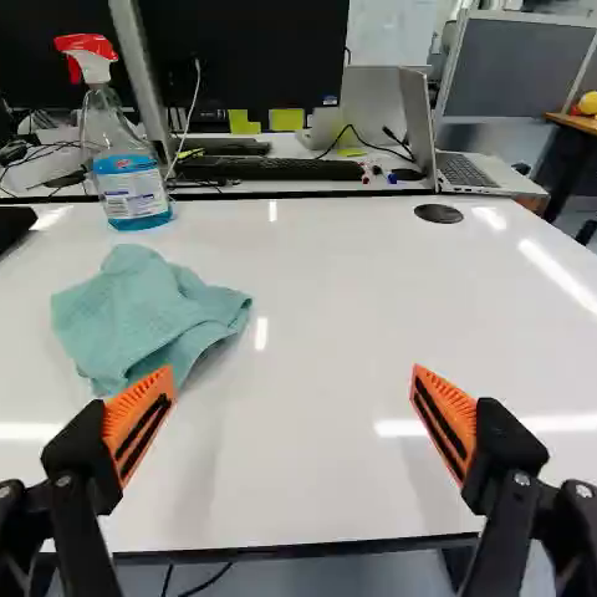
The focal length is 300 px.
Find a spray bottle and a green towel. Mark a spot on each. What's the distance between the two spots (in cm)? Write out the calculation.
Spray bottle: at (126, 174), depth: about 44.8 cm
Green towel: at (146, 314), depth: about 27.7 cm
Gap in the image plane: about 23.7 cm
Depth gap = 44.8 - 27.7 = 17.1 cm
Distance = sqrt(gap in the image plane^2 + depth gap^2) = sqrt(23.7^2 + 17.1^2) = 29.2 cm
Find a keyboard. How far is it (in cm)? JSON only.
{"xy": [455, 167], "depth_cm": 74.9}
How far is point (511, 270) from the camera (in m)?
0.430
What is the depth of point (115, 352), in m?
0.252
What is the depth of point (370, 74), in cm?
76.6
